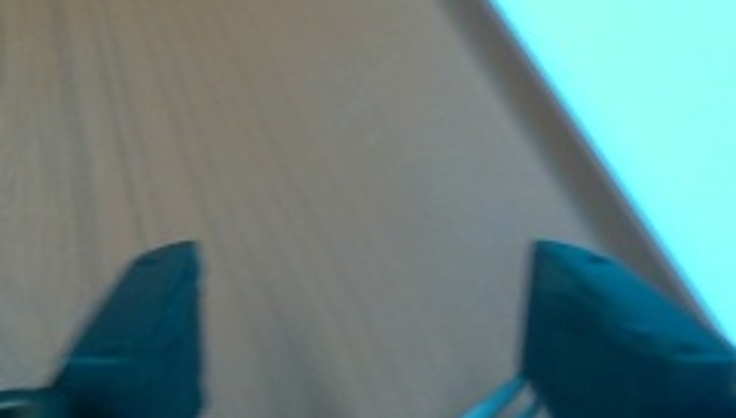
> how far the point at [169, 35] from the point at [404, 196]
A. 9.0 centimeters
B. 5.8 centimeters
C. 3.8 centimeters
A. 9.0 centimeters
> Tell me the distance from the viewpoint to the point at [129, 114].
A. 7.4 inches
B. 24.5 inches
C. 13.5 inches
A. 7.4 inches
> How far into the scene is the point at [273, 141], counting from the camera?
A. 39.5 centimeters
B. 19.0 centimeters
B. 19.0 centimeters
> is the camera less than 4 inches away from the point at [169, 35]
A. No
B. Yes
A. No
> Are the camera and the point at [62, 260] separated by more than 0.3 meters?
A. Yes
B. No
B. No
